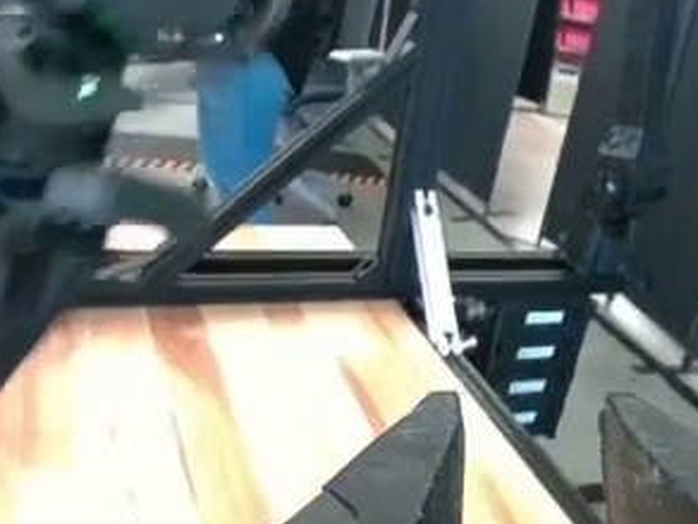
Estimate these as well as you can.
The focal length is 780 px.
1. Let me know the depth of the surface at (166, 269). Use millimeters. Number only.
691
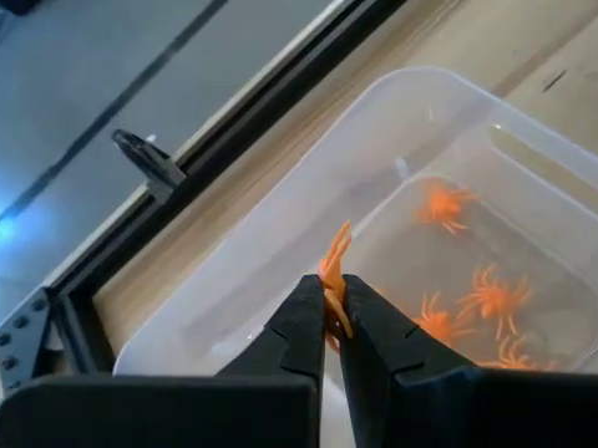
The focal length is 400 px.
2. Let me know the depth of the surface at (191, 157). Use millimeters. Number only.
276
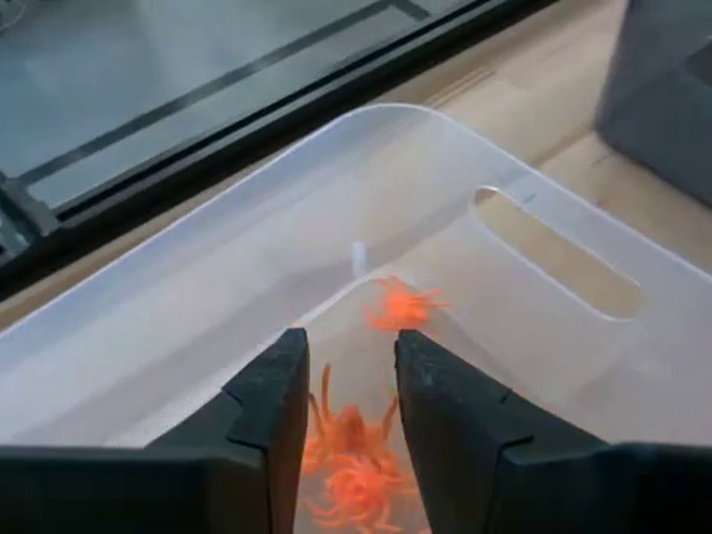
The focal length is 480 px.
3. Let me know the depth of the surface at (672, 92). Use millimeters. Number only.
212
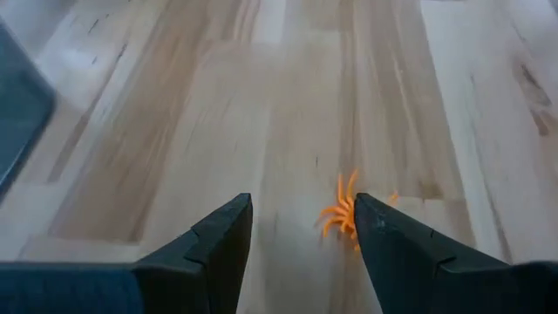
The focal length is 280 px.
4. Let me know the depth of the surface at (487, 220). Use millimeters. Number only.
117
